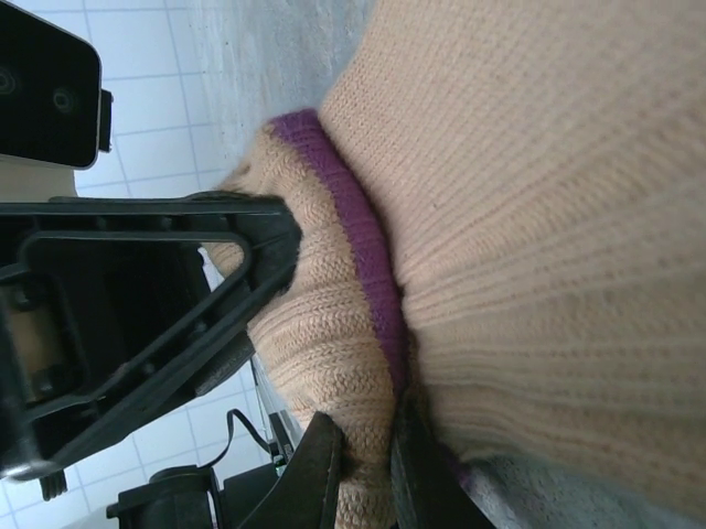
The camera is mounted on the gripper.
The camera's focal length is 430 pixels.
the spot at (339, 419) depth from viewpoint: 77 millimeters
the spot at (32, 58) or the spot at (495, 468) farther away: The spot at (32, 58)
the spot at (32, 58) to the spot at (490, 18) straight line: 138 millimeters
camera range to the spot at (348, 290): 87 millimeters
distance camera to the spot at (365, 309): 86 millimeters
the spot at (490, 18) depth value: 60 millimeters
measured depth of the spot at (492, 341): 70 millimeters
